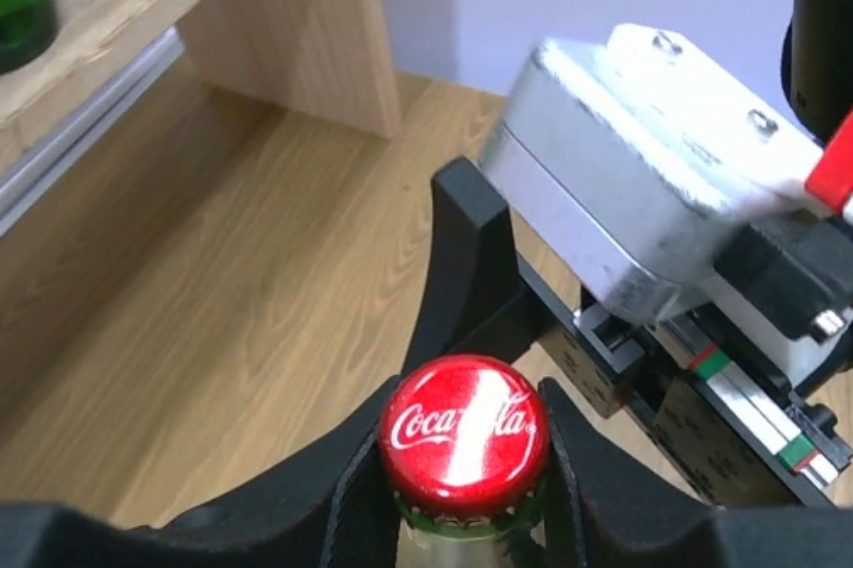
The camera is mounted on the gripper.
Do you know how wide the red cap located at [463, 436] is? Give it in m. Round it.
0.03 meters.
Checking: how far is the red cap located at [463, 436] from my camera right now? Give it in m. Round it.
0.11 meters.
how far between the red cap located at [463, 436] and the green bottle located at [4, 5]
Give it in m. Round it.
0.27 meters.
